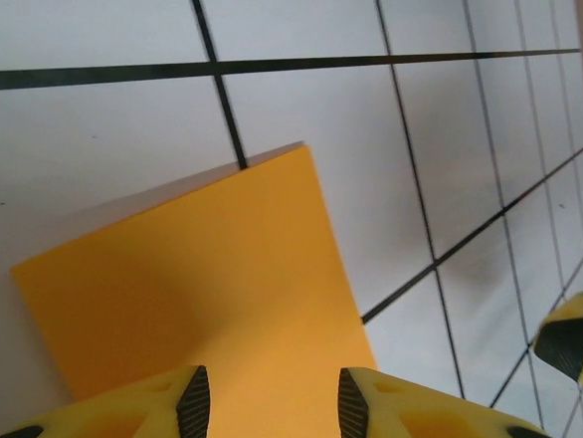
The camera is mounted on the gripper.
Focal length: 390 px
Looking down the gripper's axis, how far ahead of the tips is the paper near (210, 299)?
around 2.4 cm

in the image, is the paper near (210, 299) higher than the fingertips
yes

